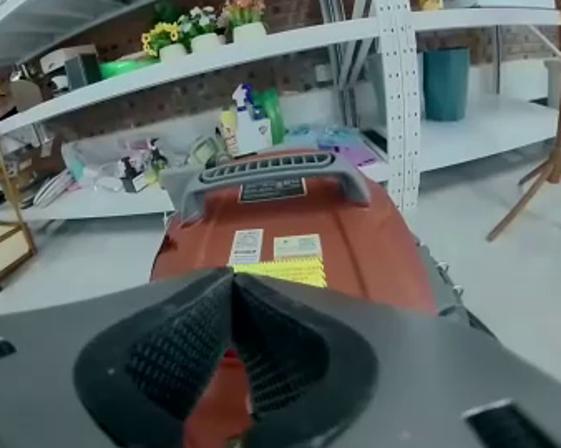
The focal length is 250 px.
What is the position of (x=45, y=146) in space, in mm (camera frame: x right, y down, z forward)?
(-1291, -349, 988)

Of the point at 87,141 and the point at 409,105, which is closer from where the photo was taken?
the point at 409,105

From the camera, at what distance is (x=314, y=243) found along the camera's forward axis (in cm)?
18.2

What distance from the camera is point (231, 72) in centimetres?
112.4

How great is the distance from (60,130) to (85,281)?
126.2 centimetres

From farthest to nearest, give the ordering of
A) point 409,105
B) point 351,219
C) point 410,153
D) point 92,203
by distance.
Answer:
point 92,203 → point 410,153 → point 409,105 → point 351,219

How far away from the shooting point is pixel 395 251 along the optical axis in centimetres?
17.1

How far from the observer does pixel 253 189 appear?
0.753 ft

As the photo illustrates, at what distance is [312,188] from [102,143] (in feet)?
5.35

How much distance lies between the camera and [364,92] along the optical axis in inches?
45.46

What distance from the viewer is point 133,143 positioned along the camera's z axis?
1.14 m

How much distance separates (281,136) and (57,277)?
3.578 ft

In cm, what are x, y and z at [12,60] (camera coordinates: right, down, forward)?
(-166.0, -90.1, 79.9)

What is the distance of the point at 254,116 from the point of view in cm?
87.2

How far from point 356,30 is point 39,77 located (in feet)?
3.55

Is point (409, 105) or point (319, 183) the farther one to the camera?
point (409, 105)

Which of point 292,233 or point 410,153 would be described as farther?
point 410,153

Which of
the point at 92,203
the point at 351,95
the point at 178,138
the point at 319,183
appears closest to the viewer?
the point at 319,183

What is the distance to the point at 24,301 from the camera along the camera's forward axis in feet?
2.17

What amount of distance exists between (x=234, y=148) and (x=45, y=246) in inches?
40.99

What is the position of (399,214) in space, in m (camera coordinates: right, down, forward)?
(0.099, -0.004, 0.210)

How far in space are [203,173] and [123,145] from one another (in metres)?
1.49

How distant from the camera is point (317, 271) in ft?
0.54
